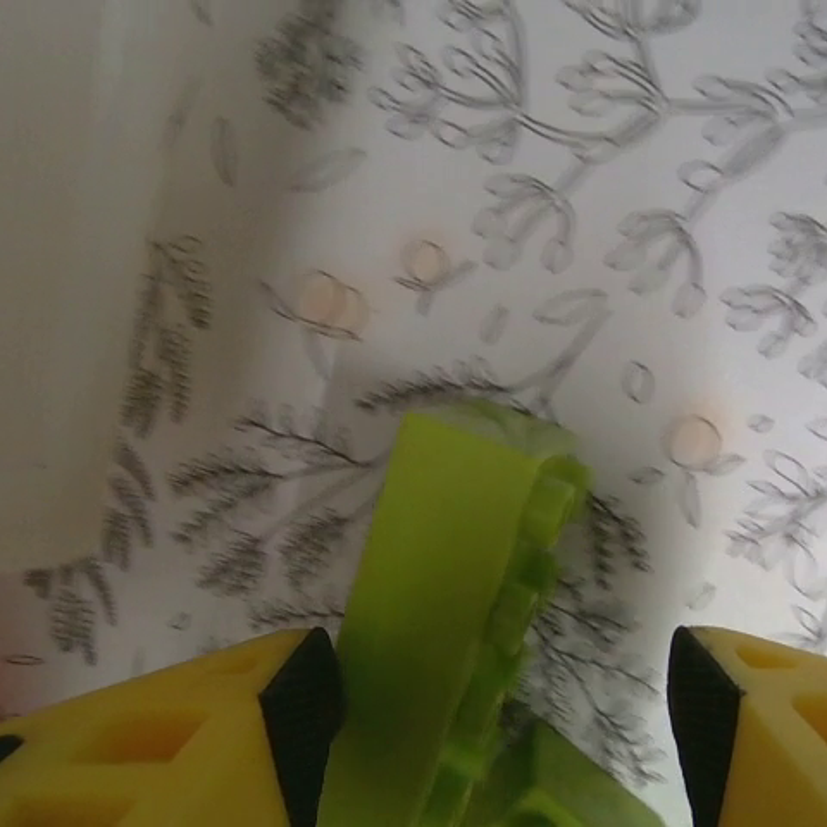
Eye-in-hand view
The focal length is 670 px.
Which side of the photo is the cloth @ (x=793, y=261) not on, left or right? left
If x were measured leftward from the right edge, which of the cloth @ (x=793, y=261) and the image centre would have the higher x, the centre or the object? the centre
